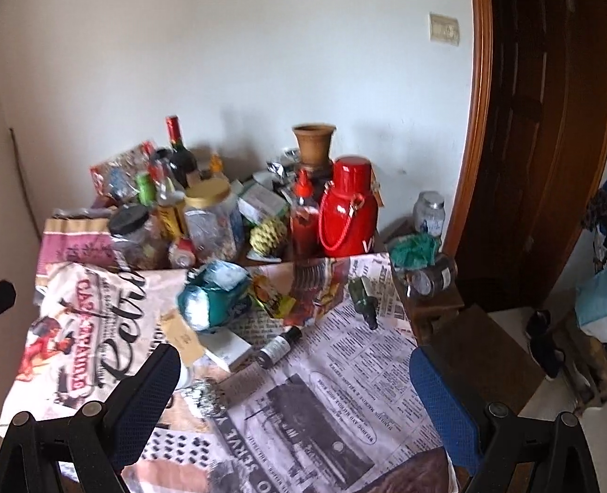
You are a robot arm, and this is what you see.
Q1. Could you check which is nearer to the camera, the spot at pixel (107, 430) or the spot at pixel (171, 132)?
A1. the spot at pixel (107, 430)

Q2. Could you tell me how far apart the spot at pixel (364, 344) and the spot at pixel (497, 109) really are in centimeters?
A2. 163.9 cm

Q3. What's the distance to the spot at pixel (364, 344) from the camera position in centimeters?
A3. 40.0 cm

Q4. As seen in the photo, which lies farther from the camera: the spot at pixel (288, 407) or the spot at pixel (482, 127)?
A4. the spot at pixel (482, 127)

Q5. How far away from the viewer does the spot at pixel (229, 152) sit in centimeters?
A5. 74.1 cm

